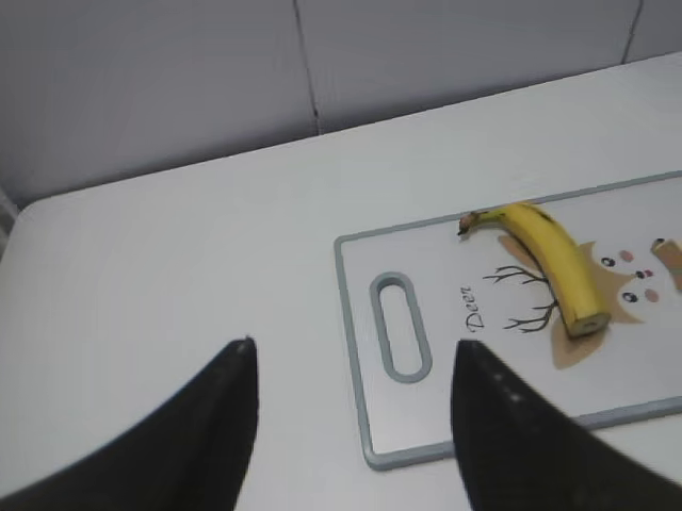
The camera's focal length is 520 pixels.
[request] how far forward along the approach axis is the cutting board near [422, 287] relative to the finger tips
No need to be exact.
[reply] 33 centimeters.
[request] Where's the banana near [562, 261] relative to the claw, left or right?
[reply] Right.
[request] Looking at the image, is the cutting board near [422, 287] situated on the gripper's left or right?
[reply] Right.
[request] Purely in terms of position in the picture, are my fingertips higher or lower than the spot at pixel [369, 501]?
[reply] Higher.
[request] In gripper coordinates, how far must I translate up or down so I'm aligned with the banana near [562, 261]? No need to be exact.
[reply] Down by 10 centimeters.
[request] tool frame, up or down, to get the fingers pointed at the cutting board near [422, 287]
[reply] Down.
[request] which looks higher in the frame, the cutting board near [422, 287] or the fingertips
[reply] The cutting board near [422, 287].
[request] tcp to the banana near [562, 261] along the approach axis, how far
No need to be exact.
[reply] 30 centimeters.
